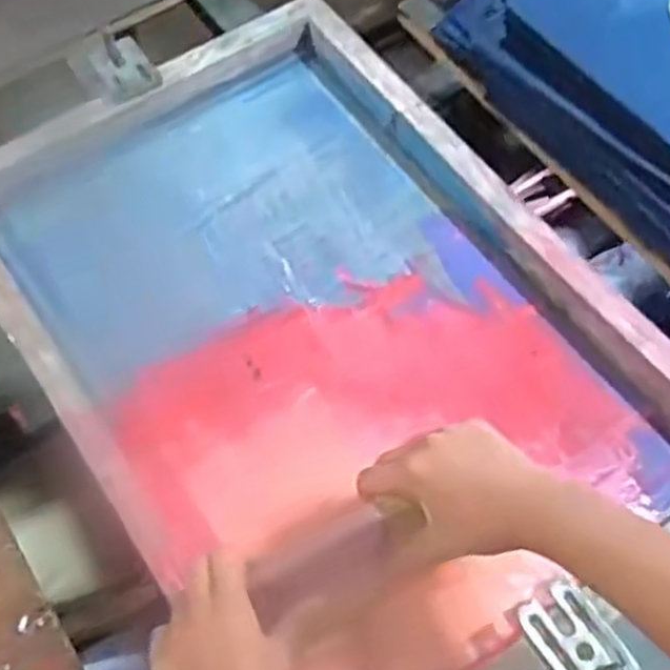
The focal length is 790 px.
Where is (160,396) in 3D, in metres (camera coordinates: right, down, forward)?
(-0.150, 0.052, 0.663)

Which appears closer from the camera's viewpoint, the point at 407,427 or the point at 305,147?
the point at 407,427

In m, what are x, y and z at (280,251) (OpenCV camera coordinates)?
(-0.053, -0.078, 0.755)

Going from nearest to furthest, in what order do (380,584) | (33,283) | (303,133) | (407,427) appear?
(380,584) < (407,427) < (33,283) < (303,133)

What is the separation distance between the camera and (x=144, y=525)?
0.59 meters

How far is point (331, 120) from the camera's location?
83.8 centimetres

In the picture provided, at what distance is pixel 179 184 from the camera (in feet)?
2.56

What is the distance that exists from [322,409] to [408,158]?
0.29 m

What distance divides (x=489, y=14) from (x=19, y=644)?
0.74 meters

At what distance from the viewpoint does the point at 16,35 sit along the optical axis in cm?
89.0

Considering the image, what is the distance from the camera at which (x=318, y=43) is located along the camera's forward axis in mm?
865

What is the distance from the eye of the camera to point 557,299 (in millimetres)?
725

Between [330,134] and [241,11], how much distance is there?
35.3cm

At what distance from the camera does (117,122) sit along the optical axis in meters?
0.79

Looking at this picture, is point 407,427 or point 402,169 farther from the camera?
point 402,169

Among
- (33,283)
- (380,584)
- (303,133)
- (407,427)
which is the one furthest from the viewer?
(303,133)

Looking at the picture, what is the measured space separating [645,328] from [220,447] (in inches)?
14.41

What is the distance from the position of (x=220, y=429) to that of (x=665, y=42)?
566mm

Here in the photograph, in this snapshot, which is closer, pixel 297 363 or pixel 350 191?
pixel 297 363

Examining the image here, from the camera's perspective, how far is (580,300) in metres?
0.70

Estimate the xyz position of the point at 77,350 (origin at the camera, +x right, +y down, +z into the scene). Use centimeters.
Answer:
(-22.7, 1.4, 67.8)

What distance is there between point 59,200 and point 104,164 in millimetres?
57

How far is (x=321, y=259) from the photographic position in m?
0.75
